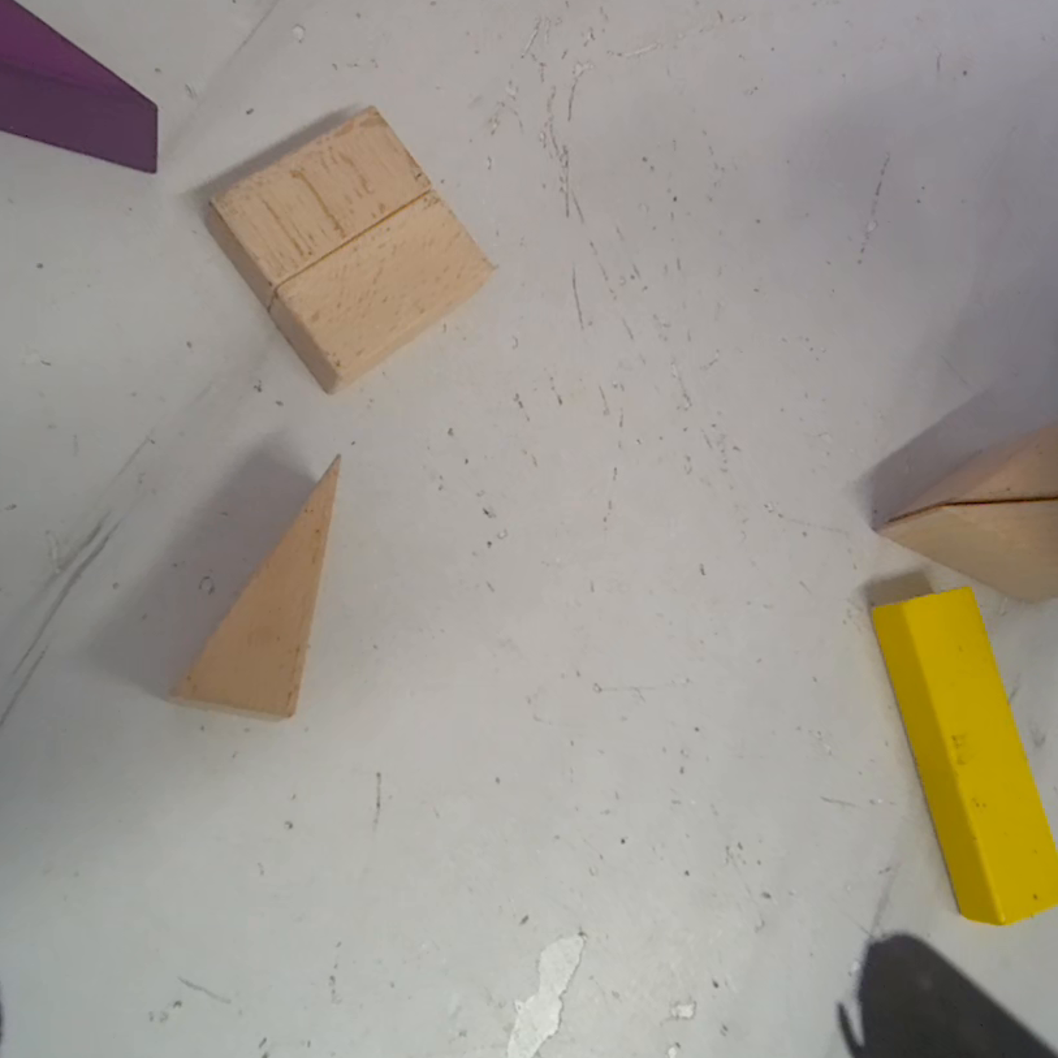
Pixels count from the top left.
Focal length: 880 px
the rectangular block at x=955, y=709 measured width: 3.3 cm.
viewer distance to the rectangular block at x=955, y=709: 26.4 cm.
